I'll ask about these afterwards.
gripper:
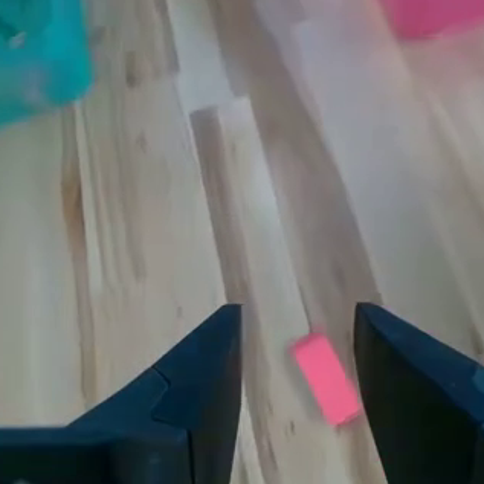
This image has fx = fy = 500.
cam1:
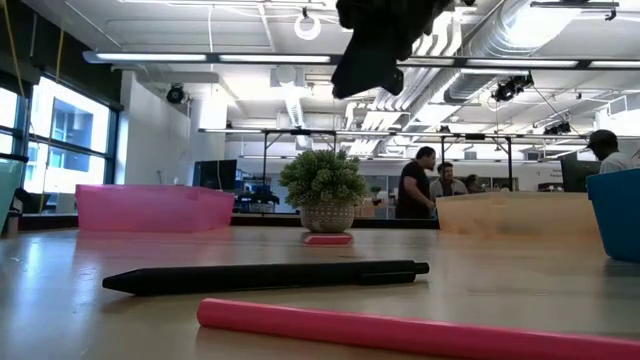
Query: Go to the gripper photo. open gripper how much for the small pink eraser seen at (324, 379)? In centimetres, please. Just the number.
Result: 2.2
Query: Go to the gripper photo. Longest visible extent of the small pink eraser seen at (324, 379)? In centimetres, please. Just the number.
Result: 5.1
